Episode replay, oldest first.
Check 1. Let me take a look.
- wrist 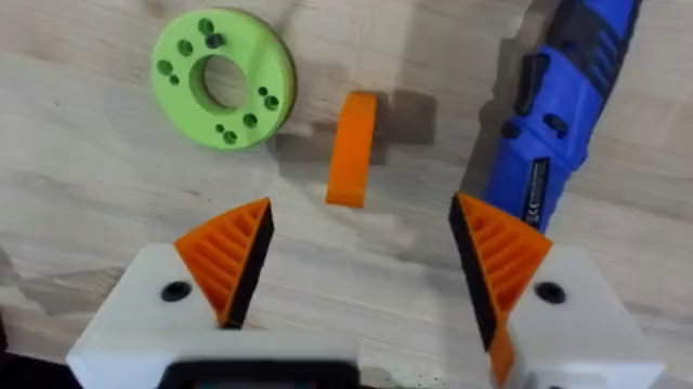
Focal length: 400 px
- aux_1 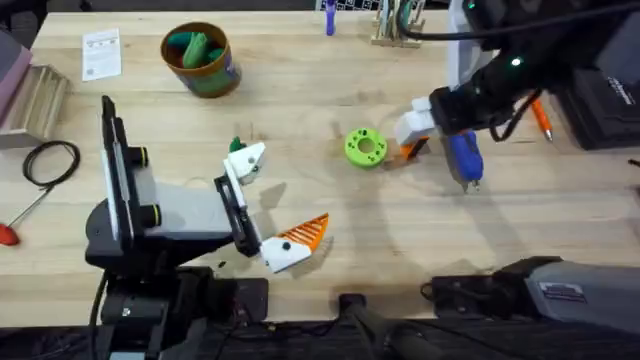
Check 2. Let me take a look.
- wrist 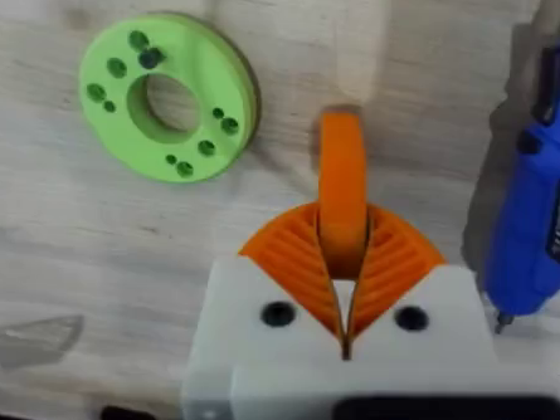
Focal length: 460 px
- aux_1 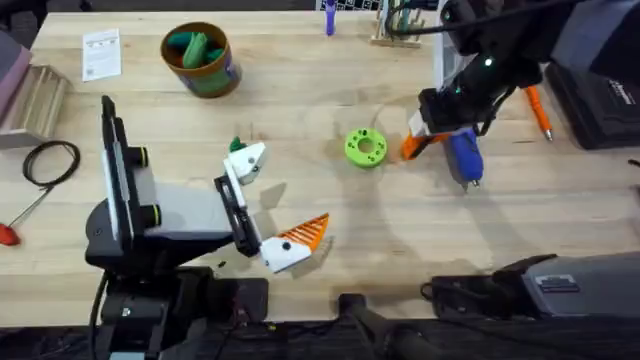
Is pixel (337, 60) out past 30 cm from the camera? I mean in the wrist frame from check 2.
nope

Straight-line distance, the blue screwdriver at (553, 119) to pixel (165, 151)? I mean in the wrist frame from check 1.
26.2 cm

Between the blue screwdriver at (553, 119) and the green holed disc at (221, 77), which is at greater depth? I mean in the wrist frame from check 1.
the green holed disc

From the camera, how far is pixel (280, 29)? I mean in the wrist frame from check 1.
25.2 cm

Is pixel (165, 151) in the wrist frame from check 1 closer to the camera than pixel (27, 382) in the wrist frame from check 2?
yep

